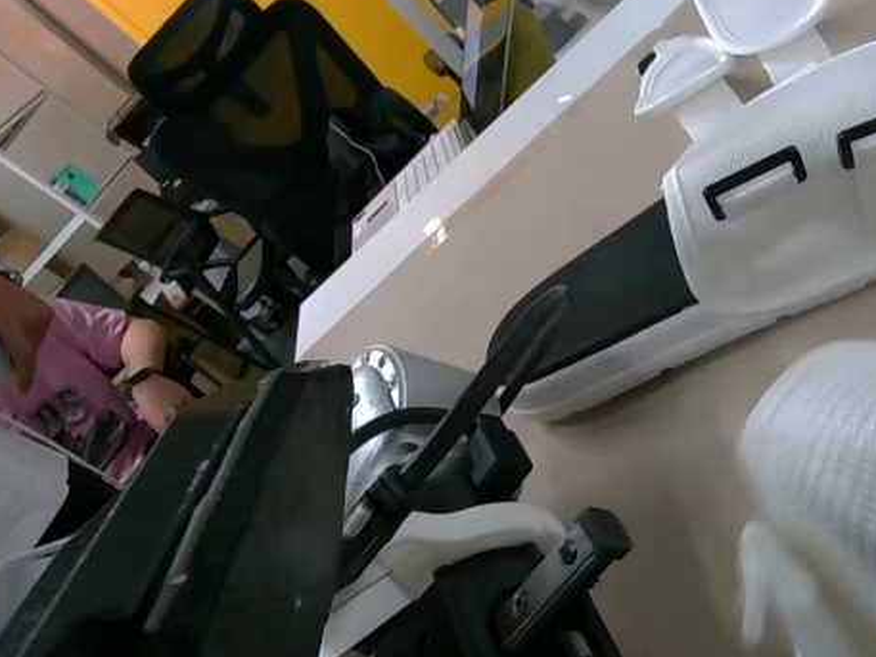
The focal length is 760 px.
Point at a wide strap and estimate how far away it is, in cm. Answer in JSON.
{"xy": [857, 171], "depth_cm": 22.2}
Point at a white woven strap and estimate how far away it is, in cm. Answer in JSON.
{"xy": [848, 445], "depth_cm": 8.1}
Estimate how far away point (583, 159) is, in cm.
46.7
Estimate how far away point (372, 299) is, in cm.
56.9
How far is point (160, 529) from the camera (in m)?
0.06
